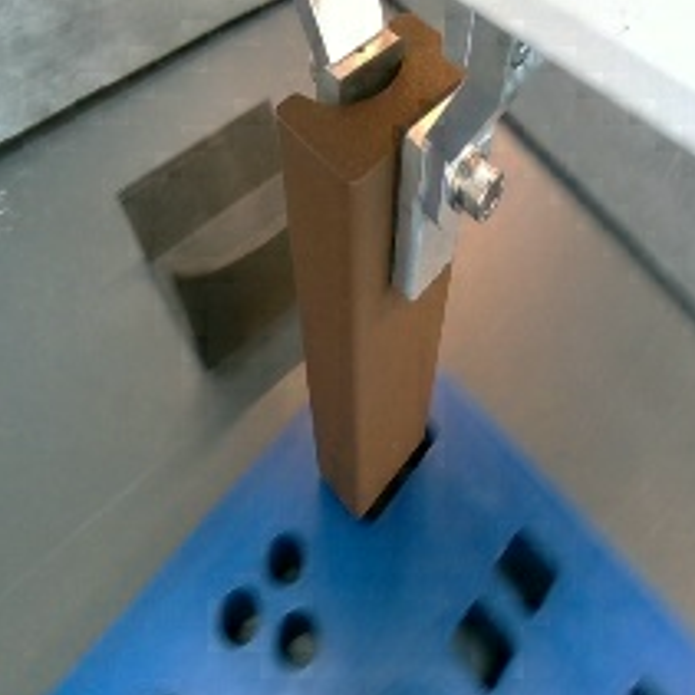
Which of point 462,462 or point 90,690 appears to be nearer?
point 90,690

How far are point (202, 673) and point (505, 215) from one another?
30.2 cm

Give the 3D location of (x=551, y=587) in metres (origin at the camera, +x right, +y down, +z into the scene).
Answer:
(0.092, 0.081, 0.230)

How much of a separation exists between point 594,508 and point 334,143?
25.1 cm

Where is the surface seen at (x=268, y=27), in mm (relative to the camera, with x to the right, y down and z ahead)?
(-73, -222, 474)

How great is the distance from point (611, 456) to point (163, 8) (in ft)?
1.430

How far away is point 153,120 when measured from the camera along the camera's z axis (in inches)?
16.68

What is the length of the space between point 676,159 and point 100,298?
0.404 m

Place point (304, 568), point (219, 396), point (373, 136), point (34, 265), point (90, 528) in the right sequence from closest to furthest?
1. point (373, 136)
2. point (304, 568)
3. point (90, 528)
4. point (219, 396)
5. point (34, 265)

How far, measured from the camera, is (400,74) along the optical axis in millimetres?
133

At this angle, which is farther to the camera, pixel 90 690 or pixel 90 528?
pixel 90 528

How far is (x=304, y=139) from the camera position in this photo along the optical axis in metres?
0.119

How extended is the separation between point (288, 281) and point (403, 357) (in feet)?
0.549

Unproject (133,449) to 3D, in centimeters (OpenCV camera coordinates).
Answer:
(-12.8, 4.6, 30.9)

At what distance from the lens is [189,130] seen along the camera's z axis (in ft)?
1.375

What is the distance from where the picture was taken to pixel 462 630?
0.252 m

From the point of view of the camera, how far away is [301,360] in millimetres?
334

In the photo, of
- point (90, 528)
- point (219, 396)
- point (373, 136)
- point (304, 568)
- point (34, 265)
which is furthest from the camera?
point (34, 265)

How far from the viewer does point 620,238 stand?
14.75 inches

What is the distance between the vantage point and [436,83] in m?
0.130

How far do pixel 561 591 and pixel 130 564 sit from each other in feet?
0.725

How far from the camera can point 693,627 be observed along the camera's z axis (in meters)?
0.269

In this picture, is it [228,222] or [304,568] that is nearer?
[304,568]
